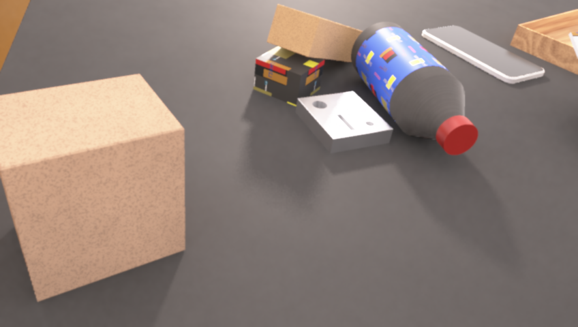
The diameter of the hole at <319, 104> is 0.014 m.
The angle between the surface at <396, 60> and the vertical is 50°.
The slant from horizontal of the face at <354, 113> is 0°.
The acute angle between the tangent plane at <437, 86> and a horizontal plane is 34°.
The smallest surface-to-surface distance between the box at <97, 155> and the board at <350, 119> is 0.151 m.
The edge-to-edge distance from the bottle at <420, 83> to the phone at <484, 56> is 0.120 m.
